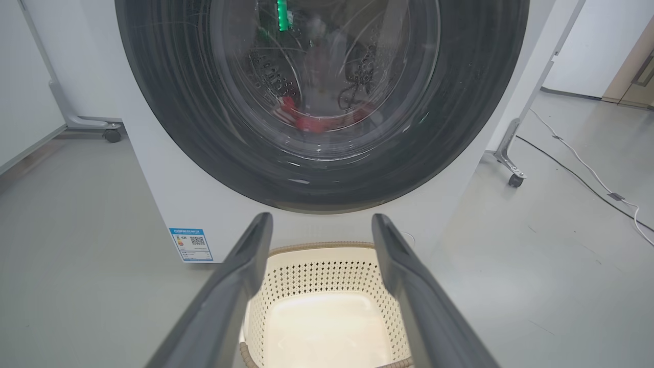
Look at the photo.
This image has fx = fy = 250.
the surface at column 183, row 194 to the surface at column 412, row 136 depth separation: 56 millimetres.
distance the surface at column 318, row 277 to the surface at column 294, row 95: 345 millimetres.
the surface at column 318, row 277-the surface at column 315, row 153 closer to camera: The surface at column 315, row 153.
true distance the surface at column 315, row 153 to the surface at column 530, row 197: 930 millimetres.
distance from camera to the surface at column 96, row 327: 428 millimetres.
viewer distance to the surface at column 530, row 197: 902 millimetres.
the surface at column 183, row 194 to the surface at column 412, row 136 straight line: 381 millimetres.
